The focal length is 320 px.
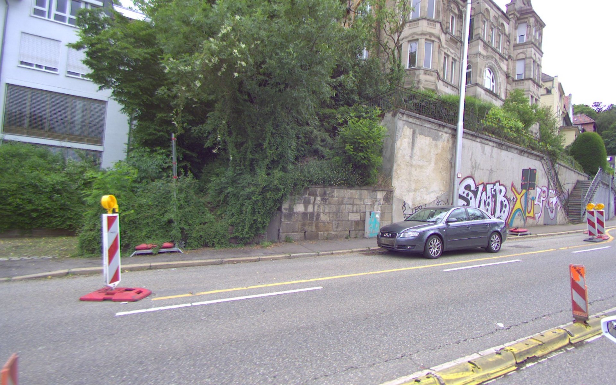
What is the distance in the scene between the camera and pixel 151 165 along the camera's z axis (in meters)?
11.6

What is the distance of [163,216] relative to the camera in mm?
8645

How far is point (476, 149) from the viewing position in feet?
50.0

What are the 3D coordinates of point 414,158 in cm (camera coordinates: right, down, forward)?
(433, -144, 1309)

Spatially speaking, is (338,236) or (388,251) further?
(338,236)

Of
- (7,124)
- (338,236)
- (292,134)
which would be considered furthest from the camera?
(7,124)

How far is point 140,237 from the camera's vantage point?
824cm

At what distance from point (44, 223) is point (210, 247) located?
7.06m

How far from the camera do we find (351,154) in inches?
448

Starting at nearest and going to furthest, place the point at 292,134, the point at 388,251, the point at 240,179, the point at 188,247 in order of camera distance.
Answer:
the point at 188,247 → the point at 388,251 → the point at 240,179 → the point at 292,134

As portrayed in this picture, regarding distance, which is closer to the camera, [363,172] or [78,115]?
[363,172]

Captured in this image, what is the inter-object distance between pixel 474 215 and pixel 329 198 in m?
4.70

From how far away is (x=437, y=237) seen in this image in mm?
8757

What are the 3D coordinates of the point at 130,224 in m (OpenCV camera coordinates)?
(-4.68, 0.75, 8.20)

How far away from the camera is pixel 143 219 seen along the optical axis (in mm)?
8414

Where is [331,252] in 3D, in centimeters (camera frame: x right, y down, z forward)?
(61, 159, 915)

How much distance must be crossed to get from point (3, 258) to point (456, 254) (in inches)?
441

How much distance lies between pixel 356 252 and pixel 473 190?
8.86 metres

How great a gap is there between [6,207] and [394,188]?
545 inches

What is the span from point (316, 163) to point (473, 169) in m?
8.59

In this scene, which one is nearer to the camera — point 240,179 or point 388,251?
point 388,251

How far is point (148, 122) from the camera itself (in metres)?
16.2

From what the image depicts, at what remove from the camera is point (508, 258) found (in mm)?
8225
